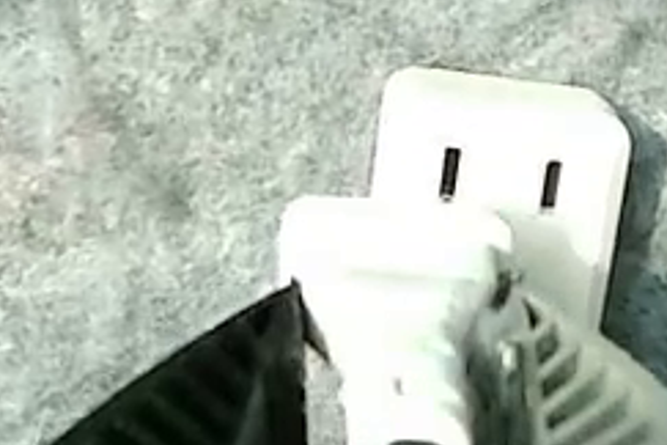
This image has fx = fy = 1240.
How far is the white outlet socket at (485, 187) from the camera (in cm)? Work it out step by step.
True size ≈ 3.3 cm
Endpoints: (371, 169), (620, 210)
Apparent size = sqrt((620 - 371)^2 + (210 - 169)^2) = 252 px
Distance from the camera = focal length * true size / apparent size = 1240 * 3.3 / 252 = 16.2 cm
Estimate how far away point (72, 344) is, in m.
0.170
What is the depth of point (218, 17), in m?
0.160
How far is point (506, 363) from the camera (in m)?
0.122
